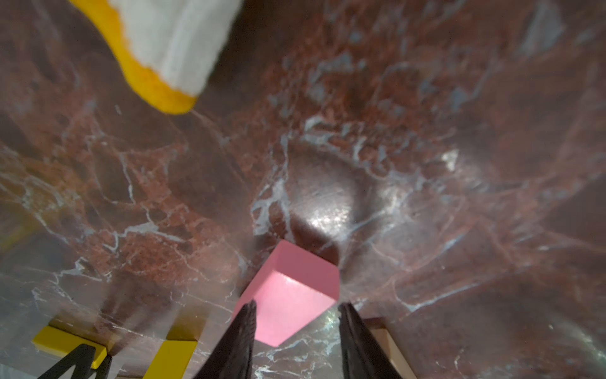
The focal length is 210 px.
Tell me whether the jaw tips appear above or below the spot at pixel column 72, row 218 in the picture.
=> below
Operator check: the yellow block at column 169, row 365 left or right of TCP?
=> left
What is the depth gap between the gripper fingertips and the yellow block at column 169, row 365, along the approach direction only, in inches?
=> 1.1 inches
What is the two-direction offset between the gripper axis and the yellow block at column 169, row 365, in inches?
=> 3.9 inches to the left, then 3.9 inches down
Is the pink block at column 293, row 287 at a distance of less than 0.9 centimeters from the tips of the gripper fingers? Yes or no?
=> no
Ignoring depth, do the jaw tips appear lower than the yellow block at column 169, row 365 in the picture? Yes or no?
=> no
